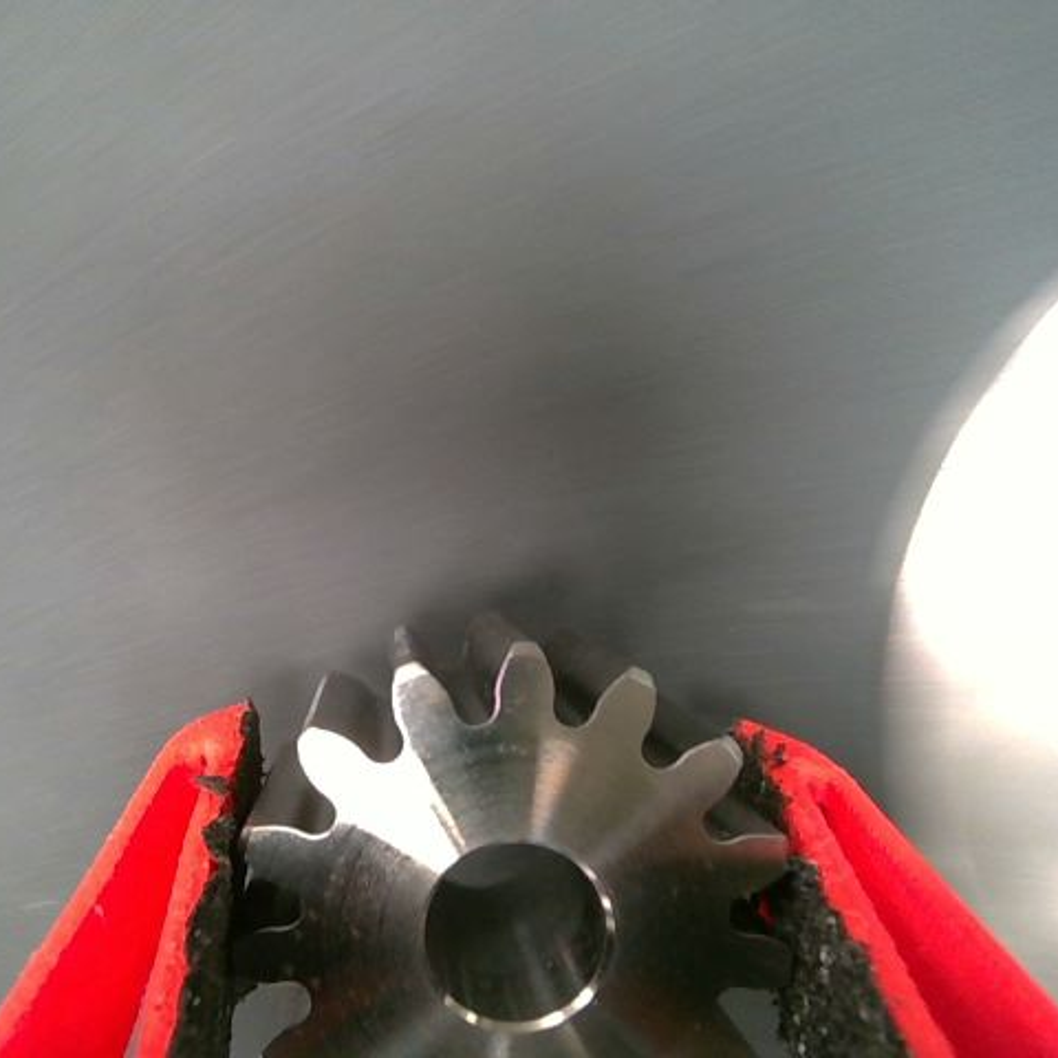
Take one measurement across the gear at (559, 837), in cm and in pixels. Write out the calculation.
Real span ≈ 4.7 cm
Endpoints: (245, 837), (783, 837)
Span in the image = 783 - 245 = 538 px
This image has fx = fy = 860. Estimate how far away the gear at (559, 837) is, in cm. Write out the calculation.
Distance from the camera = focal length × real span / span in the image = 860 × 4.7 / 538 = 7.5 cm
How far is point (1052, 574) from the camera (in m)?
0.105
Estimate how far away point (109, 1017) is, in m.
0.061
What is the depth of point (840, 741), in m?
0.117
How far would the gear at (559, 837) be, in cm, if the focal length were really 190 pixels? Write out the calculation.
Distance from the camera = focal length × real span / span in the image = 190 × 4.7 / 538 = 1.7 cm
